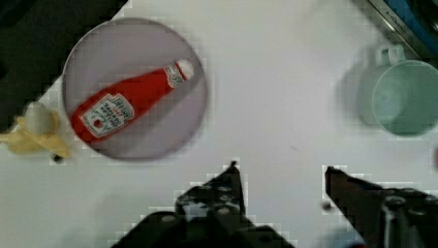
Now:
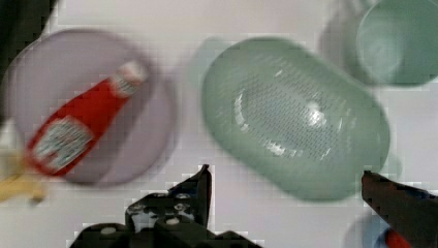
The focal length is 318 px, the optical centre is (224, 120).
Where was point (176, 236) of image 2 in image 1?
on the gripper
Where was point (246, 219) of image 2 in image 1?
[175, 172]
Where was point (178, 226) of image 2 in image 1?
on the gripper
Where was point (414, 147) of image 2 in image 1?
[325, 148]
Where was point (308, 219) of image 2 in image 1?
hidden
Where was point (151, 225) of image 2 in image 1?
on the gripper
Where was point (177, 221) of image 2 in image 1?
on the gripper
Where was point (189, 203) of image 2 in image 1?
on the gripper
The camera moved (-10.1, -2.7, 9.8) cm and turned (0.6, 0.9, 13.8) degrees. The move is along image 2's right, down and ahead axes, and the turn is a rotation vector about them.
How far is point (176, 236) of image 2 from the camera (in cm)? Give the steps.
Same point in image 1: it moves with the camera, so can't triangulate
Depth ≈ 9.2 cm
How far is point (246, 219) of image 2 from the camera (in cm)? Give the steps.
Same point in image 1: (175, 172)
Lens distortion: small
Corrected for the turn = (175, 172) rotated by (-0.6, -0.9, -13.8) degrees = (184, 186)
Shift in x = 184 − 246 = -62 px
Pixels from centre = 184 − 224 = -40 px
Depth = (focal length × move right − pixels from centre × move ahead) ÷ shift = (318 × (-10.1) − (-40) × 9.8) ÷ (-62) = (-3211.8 − (-392)) ÷ (-62) = -2819.8 ÷ (-62) = 45.5 cm
